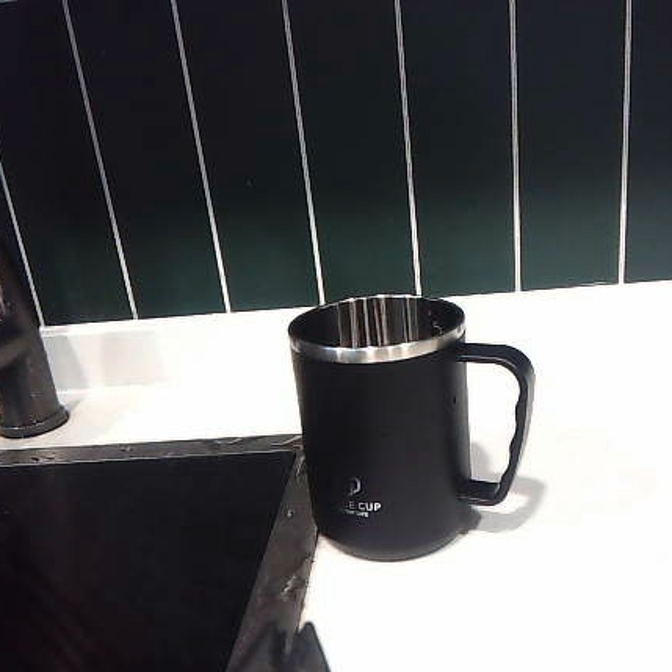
Am I right that the mug at (389,428) is wider than 8 cm?

yep

What is the distance between the mug at (389,428) and the small white logo at (356,498), measured point to point?

3.9 cm

Guess how far the mug at (389,428) is from the lens.

31.9 cm

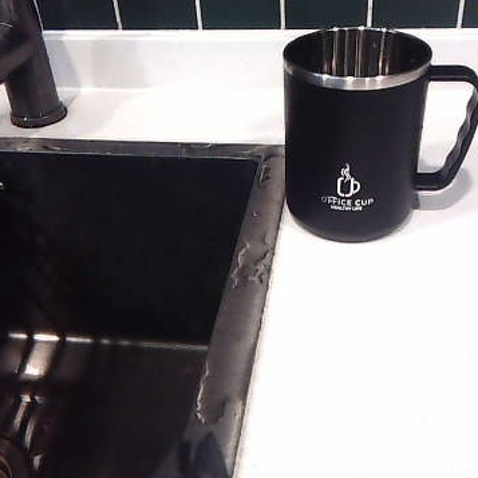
Guess how far the mug at (356,137) is from the lens.

33.6 cm

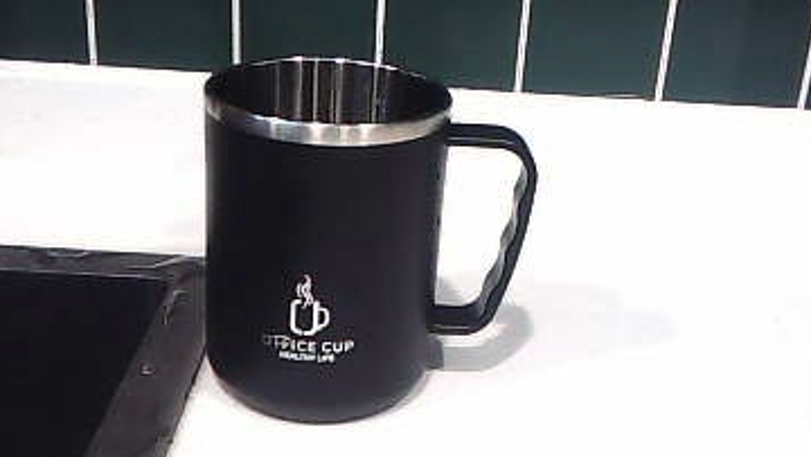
Guess how far the mug at (325,251) is from the lens.

32.7 cm

